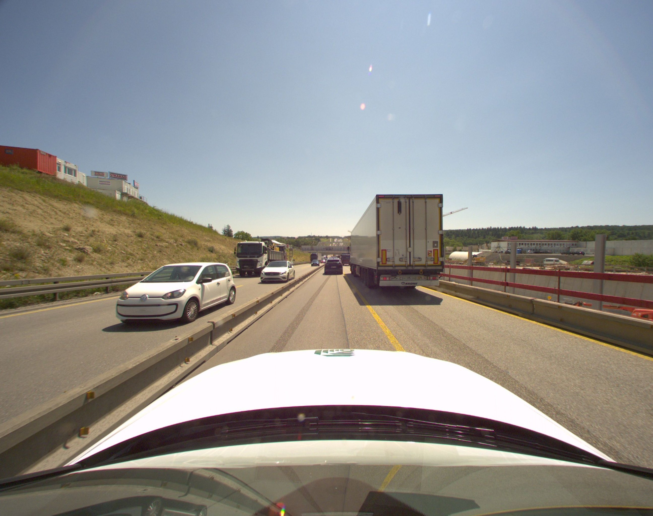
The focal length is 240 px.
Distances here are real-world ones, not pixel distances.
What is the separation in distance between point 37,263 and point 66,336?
40.8 feet

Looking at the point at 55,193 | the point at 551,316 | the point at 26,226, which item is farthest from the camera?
the point at 55,193

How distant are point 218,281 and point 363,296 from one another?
5.24 metres

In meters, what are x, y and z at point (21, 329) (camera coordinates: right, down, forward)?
(-6.94, 1.60, 5.47)

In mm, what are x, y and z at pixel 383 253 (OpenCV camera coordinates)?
(1972, -129, 9114)

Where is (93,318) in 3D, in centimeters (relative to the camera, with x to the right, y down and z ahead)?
(-635, 163, 653)

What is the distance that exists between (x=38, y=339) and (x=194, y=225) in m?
40.2

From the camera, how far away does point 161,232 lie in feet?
92.6

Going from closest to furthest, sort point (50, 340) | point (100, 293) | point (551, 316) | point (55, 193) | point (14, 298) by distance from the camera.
point (50, 340), point (551, 316), point (14, 298), point (100, 293), point (55, 193)

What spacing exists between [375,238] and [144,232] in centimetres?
2432

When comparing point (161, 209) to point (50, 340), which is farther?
point (161, 209)

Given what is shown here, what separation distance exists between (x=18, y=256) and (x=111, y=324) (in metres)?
12.2

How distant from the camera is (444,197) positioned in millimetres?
9123

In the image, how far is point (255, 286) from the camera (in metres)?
13.6

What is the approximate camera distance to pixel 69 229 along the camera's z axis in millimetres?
16929

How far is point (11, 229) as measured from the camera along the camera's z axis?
13.4 m

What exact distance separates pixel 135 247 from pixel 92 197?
8797 mm

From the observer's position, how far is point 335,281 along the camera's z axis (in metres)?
16.3

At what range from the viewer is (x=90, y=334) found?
5.02 m

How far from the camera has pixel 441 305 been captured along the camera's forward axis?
7733 millimetres

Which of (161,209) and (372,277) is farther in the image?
(161,209)

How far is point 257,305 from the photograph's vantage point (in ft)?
20.8

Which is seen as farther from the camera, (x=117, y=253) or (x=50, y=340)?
(x=117, y=253)
